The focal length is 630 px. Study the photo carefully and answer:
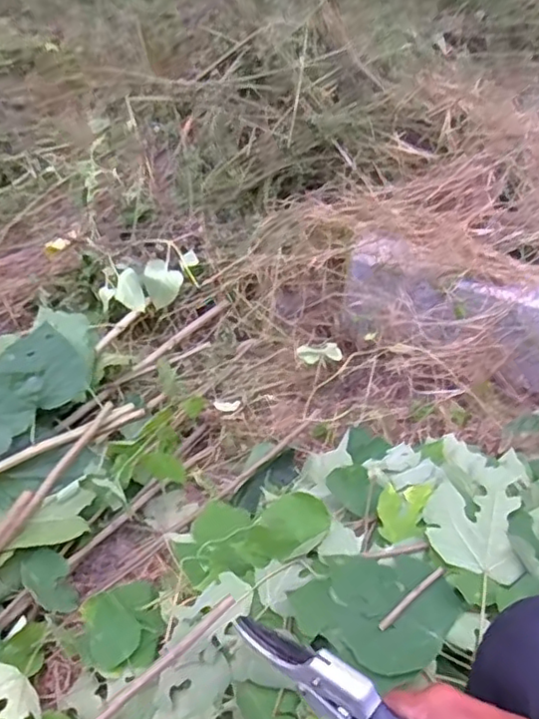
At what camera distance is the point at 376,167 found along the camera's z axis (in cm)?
154.8

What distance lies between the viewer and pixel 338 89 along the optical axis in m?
1.848

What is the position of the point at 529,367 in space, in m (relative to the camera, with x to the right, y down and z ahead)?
(0.536, 0.015, 1.257)

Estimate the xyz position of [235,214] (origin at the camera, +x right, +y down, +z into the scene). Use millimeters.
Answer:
(-70, -326, 1551)

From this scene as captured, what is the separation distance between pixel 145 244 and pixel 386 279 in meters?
0.470

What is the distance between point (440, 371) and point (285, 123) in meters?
0.796

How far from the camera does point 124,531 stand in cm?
102.5

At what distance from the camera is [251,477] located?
103.4cm

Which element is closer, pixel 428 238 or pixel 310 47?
pixel 428 238

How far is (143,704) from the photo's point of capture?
77.3 cm

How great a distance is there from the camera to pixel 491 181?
1428 mm

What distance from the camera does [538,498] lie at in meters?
0.853

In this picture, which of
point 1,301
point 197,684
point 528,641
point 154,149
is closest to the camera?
point 528,641

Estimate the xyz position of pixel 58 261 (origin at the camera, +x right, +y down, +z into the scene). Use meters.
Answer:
(-0.413, -0.186, 1.374)

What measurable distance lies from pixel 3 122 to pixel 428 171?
4.388 ft

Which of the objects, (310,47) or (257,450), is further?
(310,47)

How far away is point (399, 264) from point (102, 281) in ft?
1.878

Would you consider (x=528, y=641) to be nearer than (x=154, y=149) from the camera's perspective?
Yes

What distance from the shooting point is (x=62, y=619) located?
2.838 ft

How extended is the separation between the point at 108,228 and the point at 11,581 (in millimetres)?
779

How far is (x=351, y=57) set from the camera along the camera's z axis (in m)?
1.780

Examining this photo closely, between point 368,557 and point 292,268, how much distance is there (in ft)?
2.289

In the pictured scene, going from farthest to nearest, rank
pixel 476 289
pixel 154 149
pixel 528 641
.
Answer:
pixel 154 149 → pixel 476 289 → pixel 528 641
